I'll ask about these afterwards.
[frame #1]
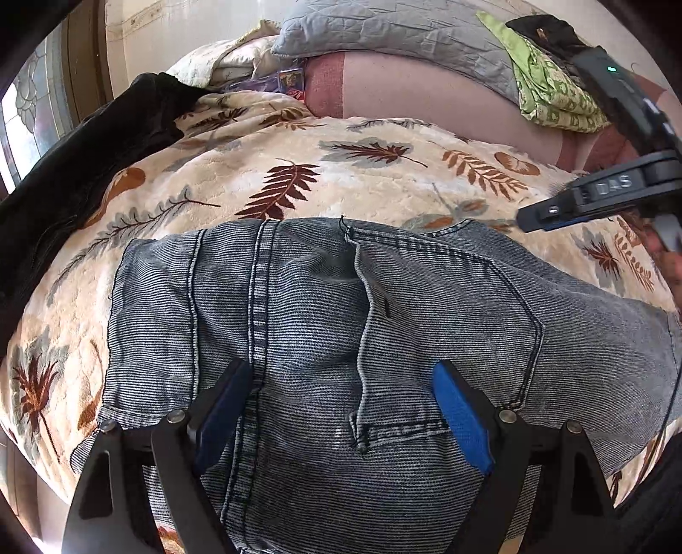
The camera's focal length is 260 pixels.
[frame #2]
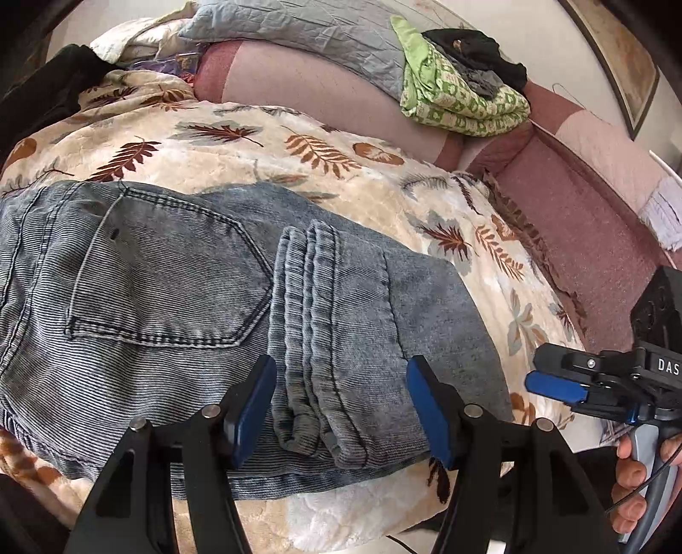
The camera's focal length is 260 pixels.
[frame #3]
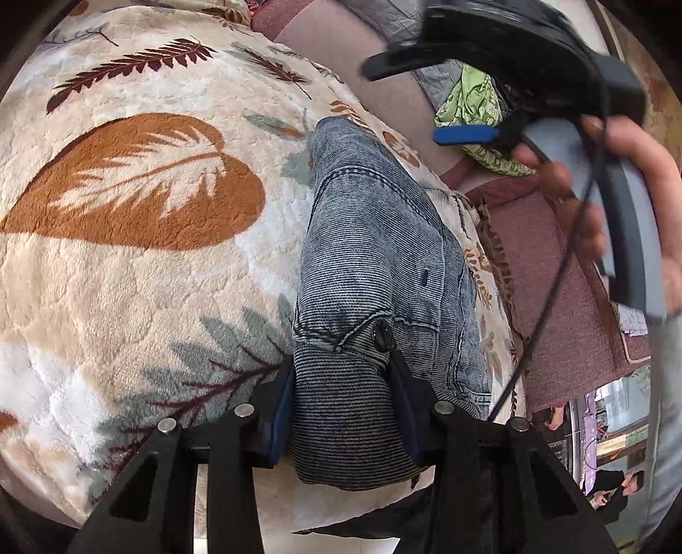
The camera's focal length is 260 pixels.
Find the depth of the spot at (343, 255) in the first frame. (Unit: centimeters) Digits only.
13.0

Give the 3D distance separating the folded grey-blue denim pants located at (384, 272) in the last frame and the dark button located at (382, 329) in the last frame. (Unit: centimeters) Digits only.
2.7

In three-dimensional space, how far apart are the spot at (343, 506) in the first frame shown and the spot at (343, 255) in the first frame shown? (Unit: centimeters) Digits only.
11.3

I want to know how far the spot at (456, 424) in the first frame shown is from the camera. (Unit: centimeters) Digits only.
7.8

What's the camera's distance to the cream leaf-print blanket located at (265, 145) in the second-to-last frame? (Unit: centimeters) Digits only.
33.1

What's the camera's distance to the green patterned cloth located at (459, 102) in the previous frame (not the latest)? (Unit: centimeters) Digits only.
45.9

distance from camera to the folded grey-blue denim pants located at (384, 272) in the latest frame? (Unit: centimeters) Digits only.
12.0

